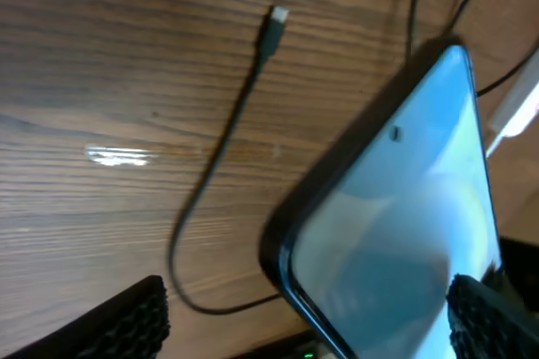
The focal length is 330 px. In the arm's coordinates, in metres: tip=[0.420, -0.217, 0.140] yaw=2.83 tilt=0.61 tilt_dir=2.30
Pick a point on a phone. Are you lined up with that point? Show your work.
Phone: at (382, 224)
Spot straight below the gripper: (166, 85)
Error right in the picture ≈ 0.018 m
Error up in the picture ≈ 0.030 m (measured parallel to the ground, though from here the point appears below the landing spot)
Picture right, in the arm's axes = (cos(yaw), sin(yaw)) = (cos(2.83), sin(2.83)) = (-0.952, 0.307)
Picture up, in the arm's axes = (-sin(yaw), cos(yaw)) = (-0.307, -0.952)
Move = error right × picture right + error up × picture up = 0.018 × (-0.952, 0.307) + 0.030 × (-0.307, -0.952) = (-0.026, -0.023) m
Target = tip + move = (0.420, -0.217) + (-0.026, -0.023) = (0.394, -0.240) m
Distance to move = √((-0.026)² + (-0.023)²) = 0.035 m
Lined up (within 0.02 m)? 0.035 ≥ 0.02, so no
